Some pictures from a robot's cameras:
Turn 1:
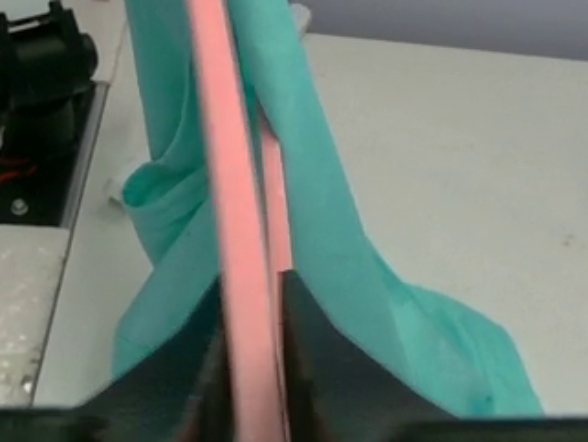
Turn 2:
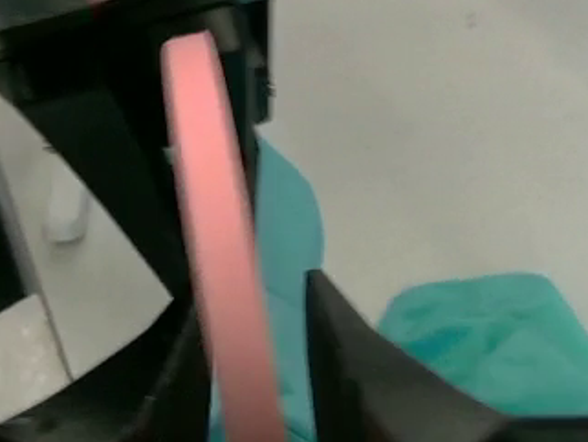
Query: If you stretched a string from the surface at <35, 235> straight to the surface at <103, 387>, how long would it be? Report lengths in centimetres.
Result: around 59.4 centimetres
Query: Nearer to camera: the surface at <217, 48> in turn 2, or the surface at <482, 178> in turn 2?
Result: the surface at <217, 48> in turn 2
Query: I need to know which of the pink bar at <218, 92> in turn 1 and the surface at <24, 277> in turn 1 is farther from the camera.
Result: the surface at <24, 277> in turn 1
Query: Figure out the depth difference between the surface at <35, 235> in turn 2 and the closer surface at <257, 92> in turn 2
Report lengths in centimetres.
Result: around 45.5 centimetres
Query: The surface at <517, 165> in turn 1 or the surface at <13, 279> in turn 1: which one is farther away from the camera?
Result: the surface at <517, 165> in turn 1
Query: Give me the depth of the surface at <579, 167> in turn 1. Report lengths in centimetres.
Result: around 77.6 centimetres
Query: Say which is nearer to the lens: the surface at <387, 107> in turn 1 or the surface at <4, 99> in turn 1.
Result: the surface at <4, 99> in turn 1
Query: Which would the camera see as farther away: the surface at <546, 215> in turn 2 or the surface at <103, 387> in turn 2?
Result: the surface at <546, 215> in turn 2
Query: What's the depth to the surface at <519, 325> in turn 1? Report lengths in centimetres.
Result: around 62.8 centimetres
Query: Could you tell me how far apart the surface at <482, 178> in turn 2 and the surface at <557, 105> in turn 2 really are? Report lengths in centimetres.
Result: around 9.8 centimetres
